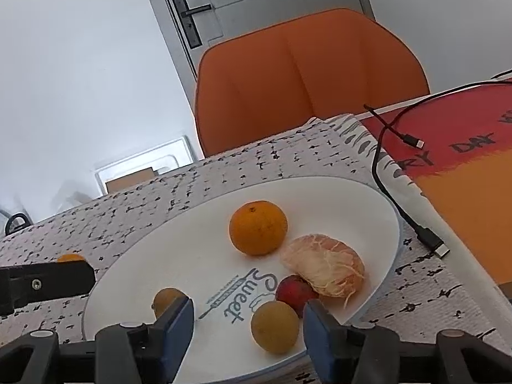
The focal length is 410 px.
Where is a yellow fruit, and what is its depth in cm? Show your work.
Pixel: (257, 225)
Edge pixels: (229, 228), (287, 228)
Apparent size = 287 − 229 = 58 px
True size ≈ 4.2 cm
Depth = focal length × true size / apparent size = 410 × 4.2 / 58 = 29.7 cm
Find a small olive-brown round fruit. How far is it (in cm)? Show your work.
Pixel: (276, 321)
Edge pixels: (258, 344), (293, 309)
Apparent size = √((293 − 258)² + (344 − 309)²) = 49 px
True size ≈ 2.6 cm
Depth = focal length × true size / apparent size = 410 × 2.6 / 49 = 21.8 cm
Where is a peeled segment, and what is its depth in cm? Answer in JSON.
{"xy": [322, 261], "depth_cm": 23.0}
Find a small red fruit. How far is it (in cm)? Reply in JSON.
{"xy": [294, 291], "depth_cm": 22.0}
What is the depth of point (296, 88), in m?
0.836
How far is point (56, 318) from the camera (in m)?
0.330
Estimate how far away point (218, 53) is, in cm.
81.7
